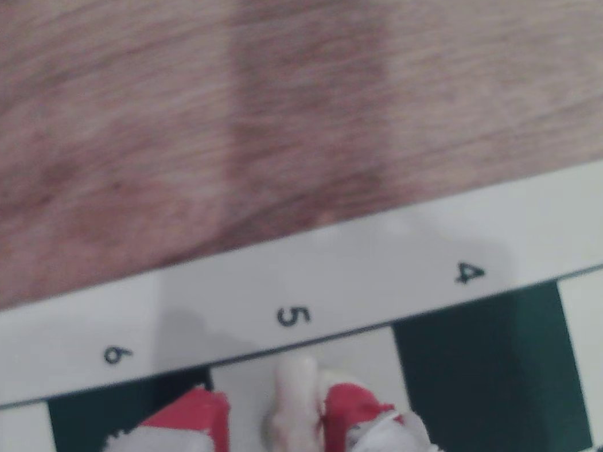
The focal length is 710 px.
Which object, the surface at (575,435) or the surface at (131,216), has more distance to the camera?
the surface at (131,216)

depth from camera for the surface at (228,164)
Answer in m.
roughly 0.158 m

Give the 3D distance separating the surface at (131,216) and the surface at (288,129). Answer in m.
roughly 0.040 m

Estimate how far from the lens the surface at (370,206) is. Answer in m.
roughly 0.153 m

Give me the depth of the surface at (393,243). Answer in m.
roughly 0.150 m

What distance is the surface at (288,129) from the camera at? Answer in m.
roughly 0.160 m

Let me know the depth of the surface at (536,297). Answer in m.
roughly 0.144 m

Between the surface at (228,164) and the surface at (536,297), how far is it? Answer in m.
roughly 0.074 m

